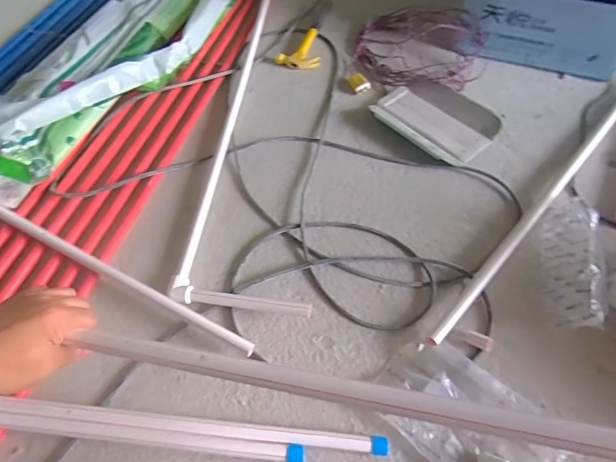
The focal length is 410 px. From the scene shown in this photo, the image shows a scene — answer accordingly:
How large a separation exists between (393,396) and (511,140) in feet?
2.518

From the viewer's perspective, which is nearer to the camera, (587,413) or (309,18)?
(587,413)

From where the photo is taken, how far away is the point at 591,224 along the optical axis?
2.393 feet

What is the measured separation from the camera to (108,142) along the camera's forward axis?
86.8 cm

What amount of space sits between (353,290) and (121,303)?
0.390 meters

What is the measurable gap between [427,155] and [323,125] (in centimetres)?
23.1

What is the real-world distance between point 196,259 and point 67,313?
34.2cm

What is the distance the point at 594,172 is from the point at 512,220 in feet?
0.712

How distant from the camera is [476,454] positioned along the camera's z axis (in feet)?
1.886

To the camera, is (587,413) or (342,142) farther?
(342,142)

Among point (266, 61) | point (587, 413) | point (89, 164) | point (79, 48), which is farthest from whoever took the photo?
point (266, 61)

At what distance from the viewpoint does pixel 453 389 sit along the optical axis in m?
0.612

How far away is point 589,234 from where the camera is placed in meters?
0.709

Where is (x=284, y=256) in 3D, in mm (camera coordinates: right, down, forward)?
(-43, 46, 742)

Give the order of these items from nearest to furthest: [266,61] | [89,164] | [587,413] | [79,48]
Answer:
1. [587,413]
2. [89,164]
3. [79,48]
4. [266,61]

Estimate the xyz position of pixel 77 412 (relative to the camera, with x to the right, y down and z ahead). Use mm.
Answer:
(-317, 250, 545)

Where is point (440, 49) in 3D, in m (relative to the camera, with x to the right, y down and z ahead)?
(0.317, -0.440, 1.035)

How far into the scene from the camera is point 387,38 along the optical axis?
1042 millimetres

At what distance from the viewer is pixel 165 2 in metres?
1.054

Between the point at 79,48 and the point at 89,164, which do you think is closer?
the point at 89,164

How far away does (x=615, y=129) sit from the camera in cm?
93.7

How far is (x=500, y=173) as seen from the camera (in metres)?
0.876

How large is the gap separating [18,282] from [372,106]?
0.770 m
